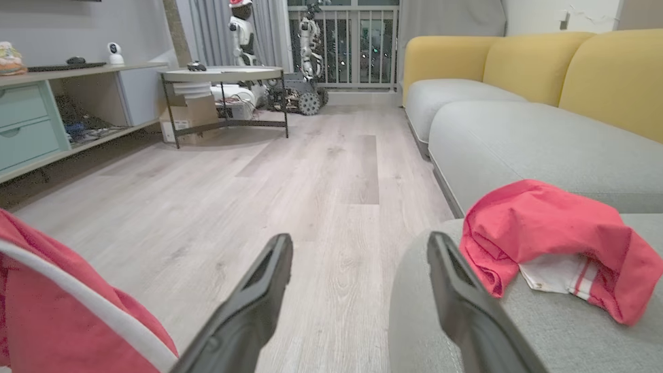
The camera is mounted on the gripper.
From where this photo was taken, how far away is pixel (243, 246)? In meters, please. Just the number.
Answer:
1.17
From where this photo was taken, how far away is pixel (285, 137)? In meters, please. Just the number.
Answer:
2.57
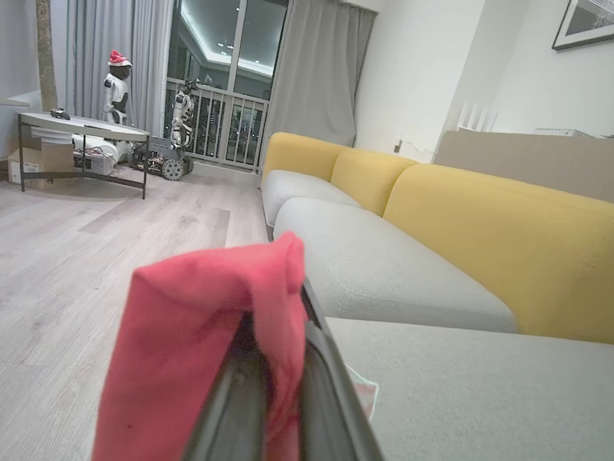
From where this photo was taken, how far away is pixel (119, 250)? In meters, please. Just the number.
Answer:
1.46
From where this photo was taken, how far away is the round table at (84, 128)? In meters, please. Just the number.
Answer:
1.84
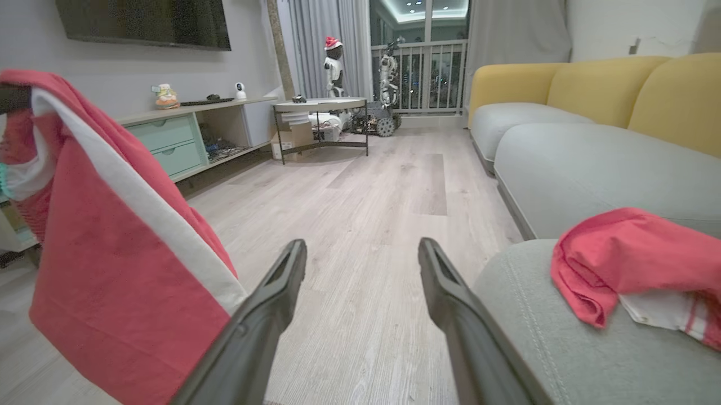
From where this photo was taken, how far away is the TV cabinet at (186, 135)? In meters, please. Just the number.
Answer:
1.66
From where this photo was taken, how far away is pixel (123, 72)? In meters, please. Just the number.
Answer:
1.63
